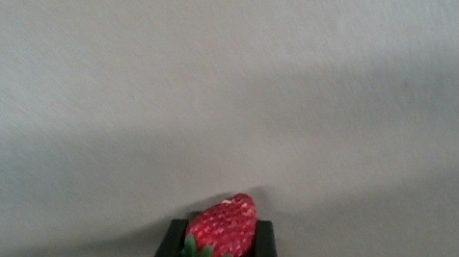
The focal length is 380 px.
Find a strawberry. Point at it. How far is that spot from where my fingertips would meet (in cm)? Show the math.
Where the fingertips would meet: pixel (220, 256), depth: about 16.4 cm
Strawberry: pixel (219, 242), depth: about 13.5 cm
Ahead = object depth - fingertip depth = 13.5 - 16.4 = -2.9 cm
Right of the fingertips: about 0.1 cm
Down from the fingertips: about -1.7 cm
Distance = sqrt(ahead^2 + right^2 + down^2) = sqrt((-2.9)^2 + 0.1^2 + (-1.7)^2) = 3.4 cm
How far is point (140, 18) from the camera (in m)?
0.156
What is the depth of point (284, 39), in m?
0.160
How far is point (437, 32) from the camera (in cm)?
16.4
